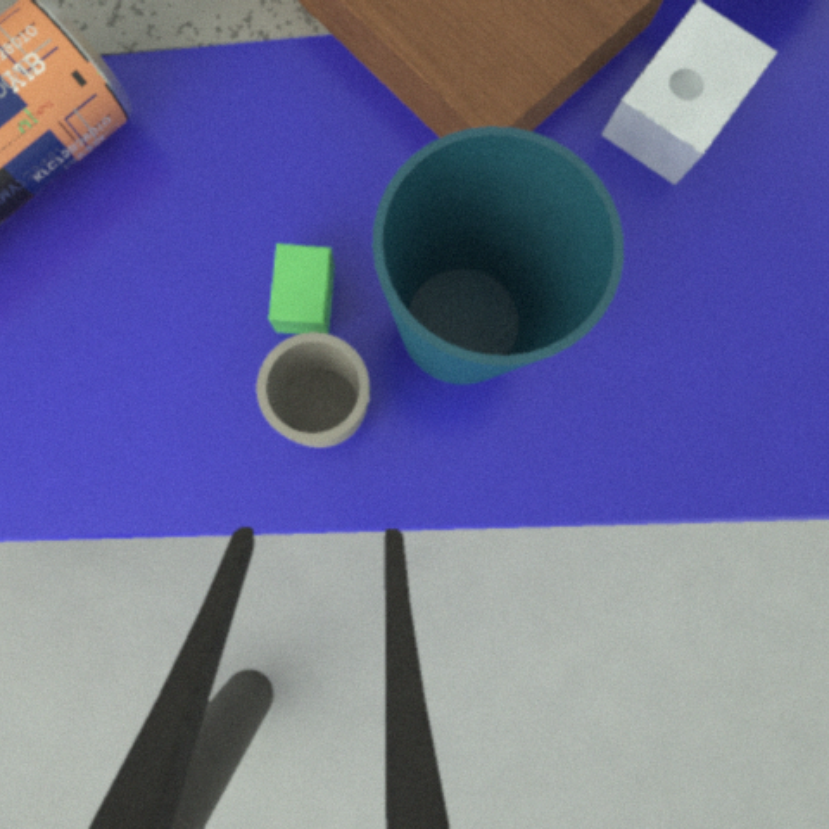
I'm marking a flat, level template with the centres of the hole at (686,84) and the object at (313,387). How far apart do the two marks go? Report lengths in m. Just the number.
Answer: 0.206
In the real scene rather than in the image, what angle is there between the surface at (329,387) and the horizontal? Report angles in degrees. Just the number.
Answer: 0
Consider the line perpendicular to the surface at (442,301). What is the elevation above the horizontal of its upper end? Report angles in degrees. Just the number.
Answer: 90
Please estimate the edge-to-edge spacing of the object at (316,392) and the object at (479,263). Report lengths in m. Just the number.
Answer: 0.018
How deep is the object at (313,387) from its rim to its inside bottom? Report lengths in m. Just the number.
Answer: 0.037
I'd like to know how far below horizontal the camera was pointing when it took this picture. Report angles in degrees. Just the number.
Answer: 81
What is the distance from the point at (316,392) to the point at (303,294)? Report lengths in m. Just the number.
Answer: 0.042
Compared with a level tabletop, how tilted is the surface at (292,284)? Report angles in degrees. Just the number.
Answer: 0
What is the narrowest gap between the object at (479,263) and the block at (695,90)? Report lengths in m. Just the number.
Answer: 0.082
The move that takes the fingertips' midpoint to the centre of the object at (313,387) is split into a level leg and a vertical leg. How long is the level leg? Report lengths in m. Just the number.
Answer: 0.051
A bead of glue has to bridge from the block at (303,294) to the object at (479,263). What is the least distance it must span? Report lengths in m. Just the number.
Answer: 0.028
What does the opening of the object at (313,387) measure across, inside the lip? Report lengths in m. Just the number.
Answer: 0.034
